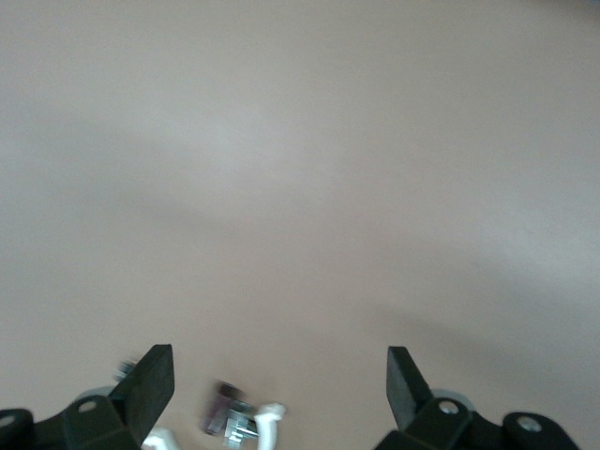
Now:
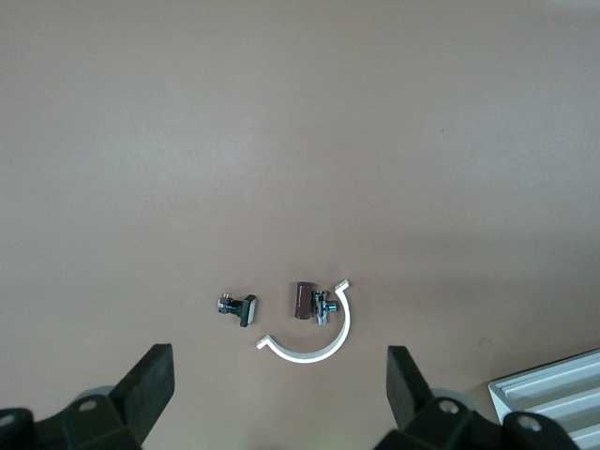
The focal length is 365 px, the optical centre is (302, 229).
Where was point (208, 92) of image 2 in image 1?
[191, 110]
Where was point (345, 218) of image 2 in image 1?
[306, 329]
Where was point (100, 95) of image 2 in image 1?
[68, 72]
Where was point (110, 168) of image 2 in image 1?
[53, 162]
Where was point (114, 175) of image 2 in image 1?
[55, 172]
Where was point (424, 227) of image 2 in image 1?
hidden
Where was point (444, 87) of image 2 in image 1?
[500, 208]
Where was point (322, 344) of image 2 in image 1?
out of view
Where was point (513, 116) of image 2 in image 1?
[587, 281]
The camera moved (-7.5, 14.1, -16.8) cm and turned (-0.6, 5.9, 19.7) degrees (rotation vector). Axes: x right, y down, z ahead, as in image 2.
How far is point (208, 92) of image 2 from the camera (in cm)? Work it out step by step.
Same point in image 1: (191, 110)
Lens distortion: small
With the camera's turn undone = (191, 110) rotated by (0.6, -5.9, -19.7) degrees = (112, 154)
Disparity in x = 112 - 208 = -96 px
Pixels from centre = 112 - 302 = -190 px
Depth = (focal length · move right - pixels from centre · move ahead) / disparity = (365 · (-7.5) - (-190) · (-16.8)) / (-96) = (-2737.5 - 3192) / (-96) = -5929.5 / (-96) = 61.8 cm
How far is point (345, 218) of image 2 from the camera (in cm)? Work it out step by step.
Same point in image 1: (306, 329)
Lens distortion: small
With the camera's turn undone = (306, 329) rotated by (0.6, -5.9, -19.7) degrees = (302, 324)
Disparity in y = 324 - 218 = 106 px
Pixels from centre = 324 - 229 = 95 px
Depth = (focal length · move down - pixels from centre · move ahead) / disparity = (365 · 14.1 - 95 · (-16.8)) / 106 = (5146.5 - (-1596)) / 106 = 6742.5 / 106 = 63.6 cm
